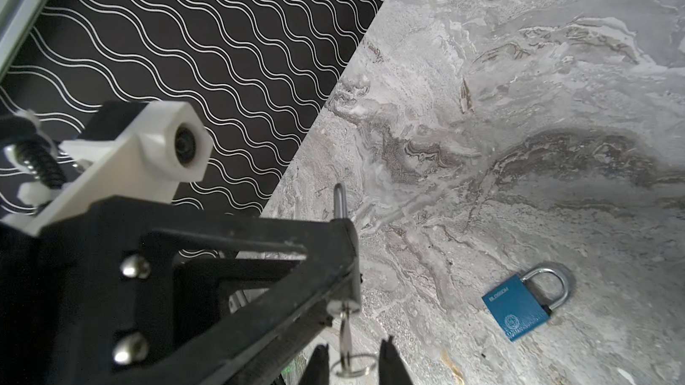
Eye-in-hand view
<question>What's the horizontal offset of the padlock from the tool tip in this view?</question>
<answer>Right by 132 millimetres.</answer>
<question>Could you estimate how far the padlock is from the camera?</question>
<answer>223 millimetres.</answer>
